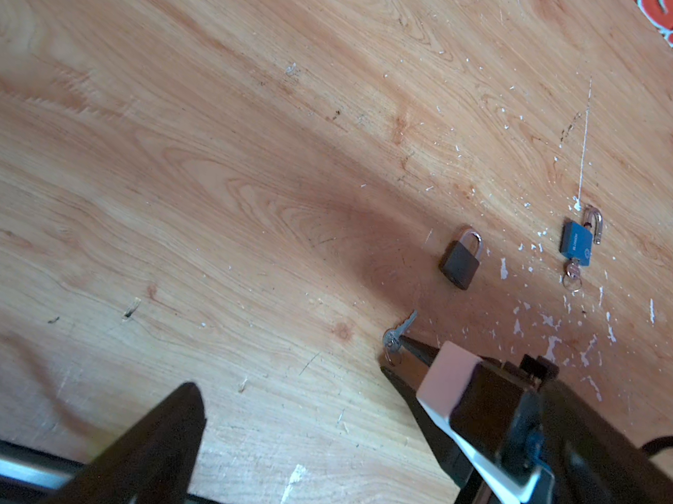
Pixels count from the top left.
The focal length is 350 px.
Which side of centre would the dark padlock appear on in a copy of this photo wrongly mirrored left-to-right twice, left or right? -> Right.
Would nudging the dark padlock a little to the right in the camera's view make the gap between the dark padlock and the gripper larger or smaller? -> Larger.
